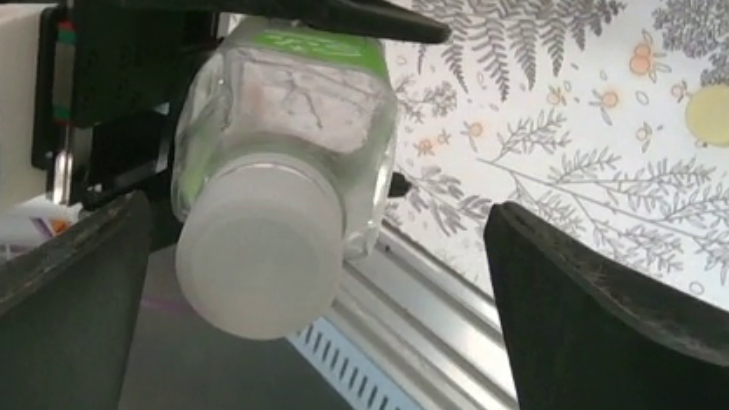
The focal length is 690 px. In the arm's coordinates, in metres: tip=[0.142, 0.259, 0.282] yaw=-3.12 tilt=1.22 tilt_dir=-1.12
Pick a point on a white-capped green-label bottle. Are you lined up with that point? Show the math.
White-capped green-label bottle: pixel (288, 116)
Where the gripper would land if lowered straight down: (316, 211)
Offset right in the picture ≈ -0.011 m
Offset up in the picture ≈ 0.022 m
Picture right, in the arm's axes = (cos(yaw), sin(yaw)) = (cos(-3.12), sin(-3.12)) = (-1.000, -0.022)
Picture up, in the arm's axes = (-sin(yaw), cos(yaw)) = (0.022, -1.000)
Move = offset right * picture right + offset up * picture up = -0.011 * (-1.000, -0.022) + 0.022 * (0.022, -1.000) = (0.011, -0.022) m
Goal = tip + move = (0.142, 0.259) + (0.011, -0.022) = (0.153, 0.237) m
Length of the move = sqrt(0.011^2 + (-0.022)^2) = 0.025 m
Lined up (within 0.02 m)? 0.025 >= 0.02, so no
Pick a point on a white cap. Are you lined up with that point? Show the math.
White cap: pixel (262, 250)
Where the gripper would land if lowered straight down: (316, 211)
Offset right in the picture ≈ 0.007 m (as if seen from straight overhead; perspective puts the point's pixel left of the landing spot)
Offset up in the picture ≈ -0.008 m
Picture right, in the arm's axes = (cos(yaw), sin(yaw)) = (cos(-3.12), sin(-3.12)) = (-1.000, -0.022)
Picture up, in the arm's axes = (-sin(yaw), cos(yaw)) = (0.022, -1.000)
Move = offset right * picture right + offset up * picture up = 0.007 * (-1.000, -0.022) + (-0.008) * (0.022, -1.000) = (-0.007, 0.008) m
Goal = tip + move = (0.142, 0.259) + (-0.007, 0.008) = (0.135, 0.267) m
Length of the move = sqrt((-0.007)^2 + 0.008^2) = 0.011 m
Lined up (within 0.02 m)? 0.011 < 0.02, so yes
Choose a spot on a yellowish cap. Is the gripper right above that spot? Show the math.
Yellowish cap: pixel (721, 112)
Where the gripper would land if lowered straight down: (316, 211)
Offset right in the picture ≈ -0.002 m
Offset up in the picture ≈ 0.054 m
Picture right, in the arm's axes = (cos(yaw), sin(yaw)) = (cos(-3.12), sin(-3.12)) = (-1.000, -0.022)
Picture up, in the arm's axes = (-sin(yaw), cos(yaw)) = (0.022, -1.000)
Move = offset right * picture right + offset up * picture up = -0.002 * (-1.000, -0.022) + 0.054 * (0.022, -1.000) = (0.003, -0.054) m
Goal = tip + move = (0.142, 0.259) + (0.003, -0.054) = (0.145, 0.205) m
Length of the move = sqrt(0.003^2 + (-0.054)^2) = 0.054 m
Lined up (within 0.02 m)? 0.054 >= 0.02, so no
